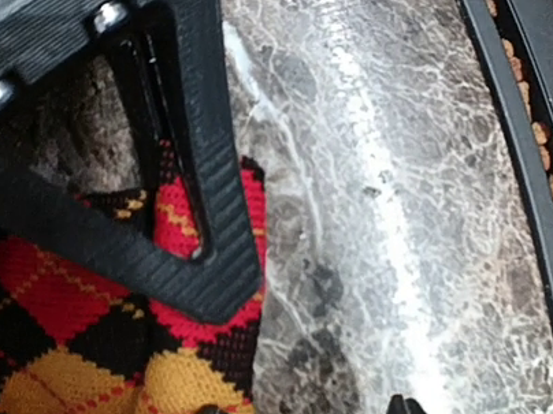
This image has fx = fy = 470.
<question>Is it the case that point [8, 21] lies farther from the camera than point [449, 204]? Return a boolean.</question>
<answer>false</answer>
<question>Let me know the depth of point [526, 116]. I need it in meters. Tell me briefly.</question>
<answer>0.125 m, roughly.</answer>
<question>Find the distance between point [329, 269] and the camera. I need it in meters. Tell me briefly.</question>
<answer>The camera is 0.117 m from point [329, 269].</answer>
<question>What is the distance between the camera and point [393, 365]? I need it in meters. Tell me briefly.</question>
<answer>It's roughly 0.115 m from the lens.</answer>
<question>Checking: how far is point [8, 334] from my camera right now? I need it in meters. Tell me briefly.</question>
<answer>Its depth is about 0.102 m.</answer>
